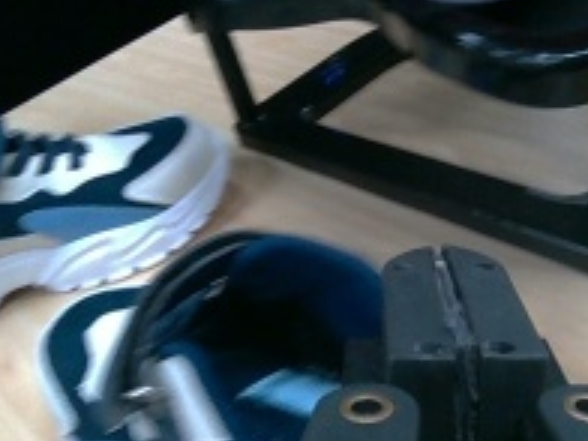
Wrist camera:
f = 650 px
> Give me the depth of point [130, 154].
356 mm, roughly.
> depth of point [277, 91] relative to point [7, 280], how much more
About 88 mm further away.
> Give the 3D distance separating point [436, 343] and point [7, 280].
Roughly 319 mm.
